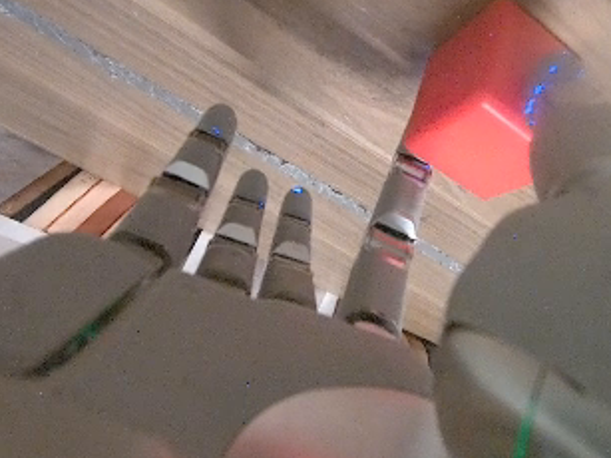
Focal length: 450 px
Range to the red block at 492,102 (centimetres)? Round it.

11

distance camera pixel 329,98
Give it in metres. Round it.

0.22

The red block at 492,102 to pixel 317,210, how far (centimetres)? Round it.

24

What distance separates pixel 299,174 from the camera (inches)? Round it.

12

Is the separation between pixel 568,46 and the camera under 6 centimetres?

No.

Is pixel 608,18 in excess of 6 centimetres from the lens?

Yes.

